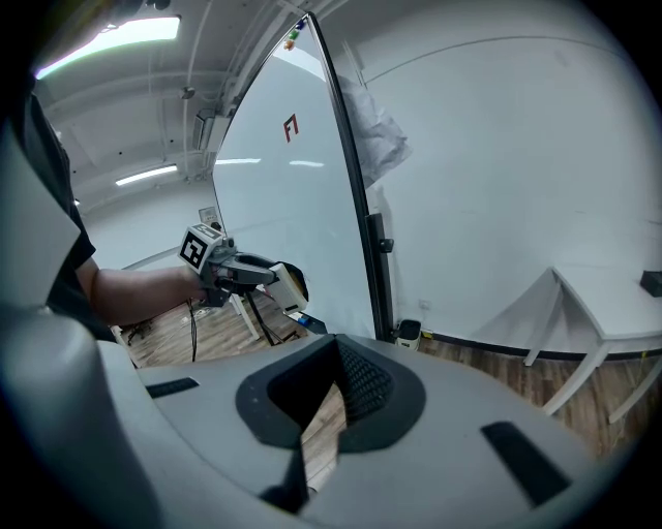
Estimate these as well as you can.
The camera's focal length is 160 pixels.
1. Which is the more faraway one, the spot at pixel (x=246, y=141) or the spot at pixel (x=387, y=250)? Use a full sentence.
In this photo, of the spot at pixel (x=246, y=141) and the spot at pixel (x=387, y=250), the more distant one is the spot at pixel (x=246, y=141).
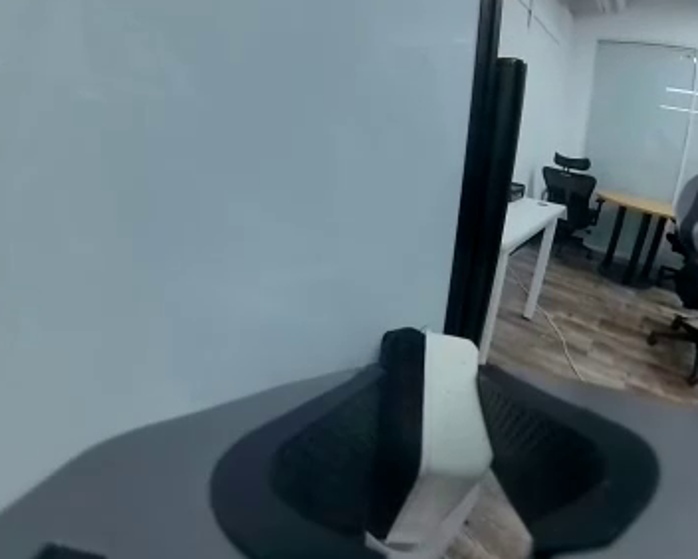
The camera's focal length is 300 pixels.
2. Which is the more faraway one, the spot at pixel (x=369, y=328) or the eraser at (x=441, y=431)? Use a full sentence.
In this photo, of the spot at pixel (x=369, y=328) and the eraser at (x=441, y=431), the more distant one is the spot at pixel (x=369, y=328).
